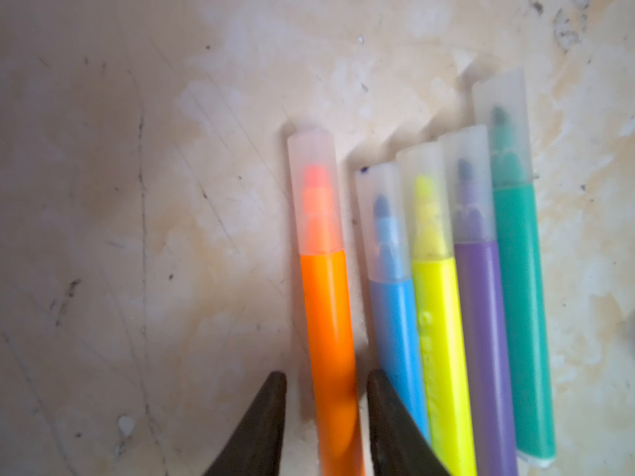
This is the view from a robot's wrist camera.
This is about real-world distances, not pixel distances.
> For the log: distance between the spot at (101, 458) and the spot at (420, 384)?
113 millimetres
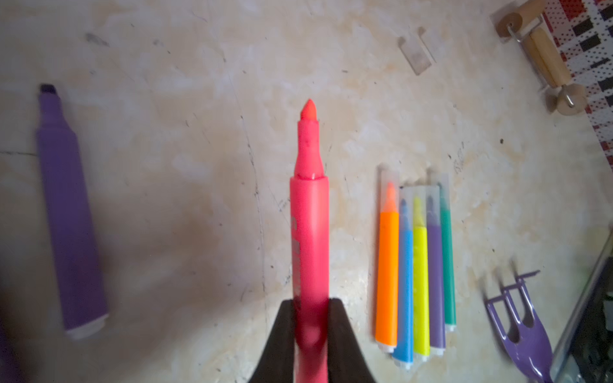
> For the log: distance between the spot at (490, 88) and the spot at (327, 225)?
348 millimetres
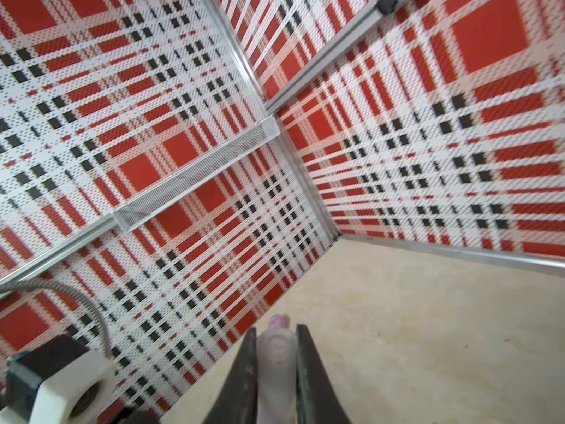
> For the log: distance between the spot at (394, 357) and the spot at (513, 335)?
158 millimetres
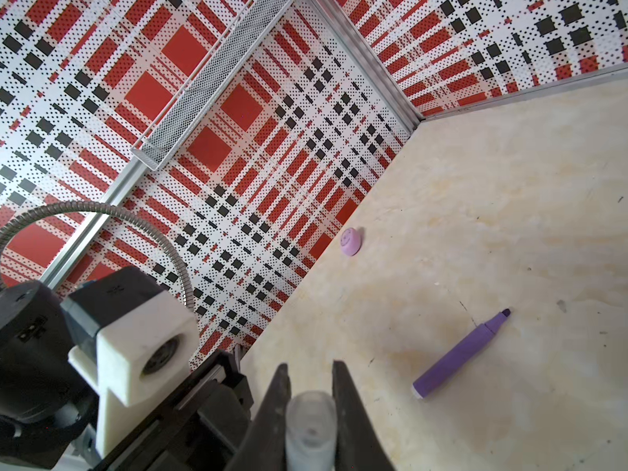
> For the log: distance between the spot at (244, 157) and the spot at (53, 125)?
353 millimetres
